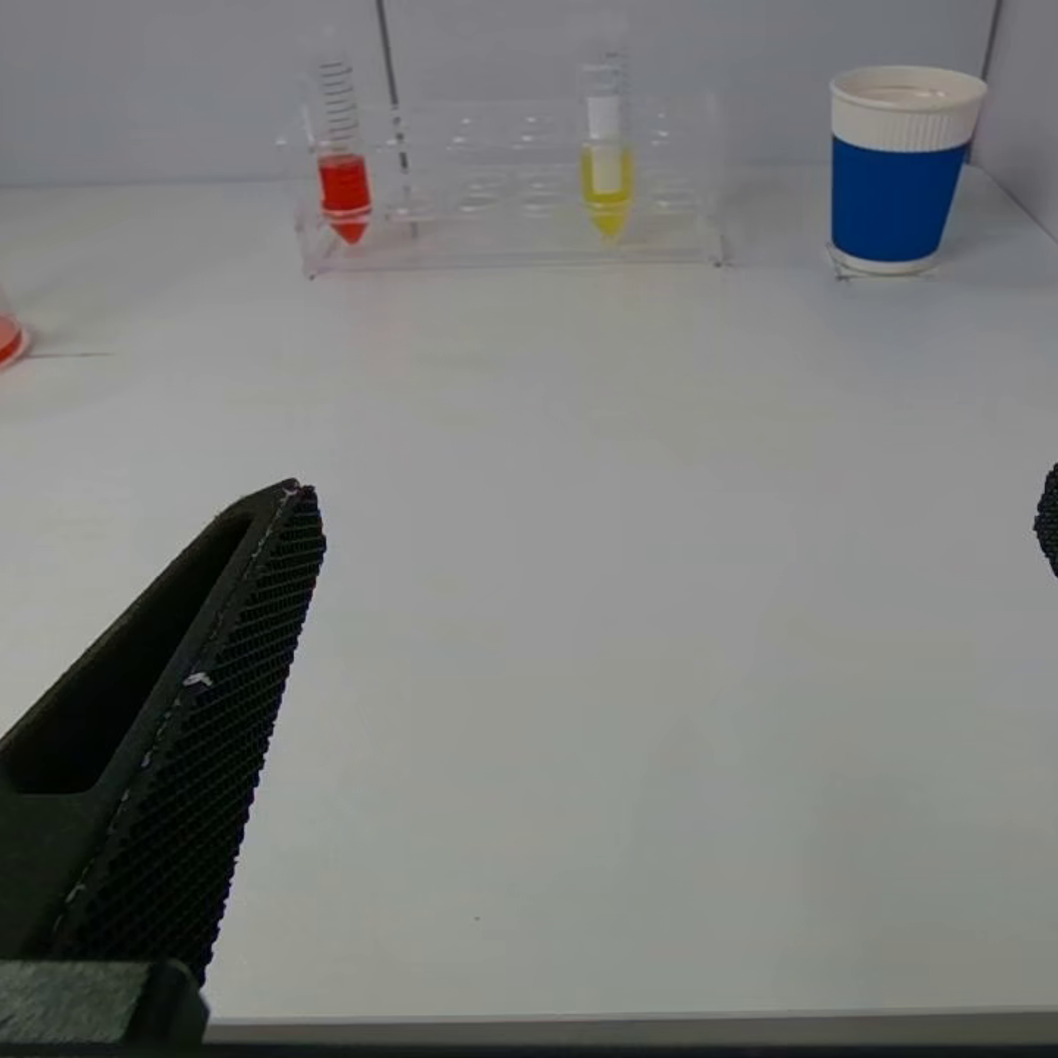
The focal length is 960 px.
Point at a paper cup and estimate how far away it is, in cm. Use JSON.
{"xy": [910, 122], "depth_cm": 46.0}
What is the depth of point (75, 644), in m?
0.314
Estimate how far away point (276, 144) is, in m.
0.667
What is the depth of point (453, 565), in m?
0.340
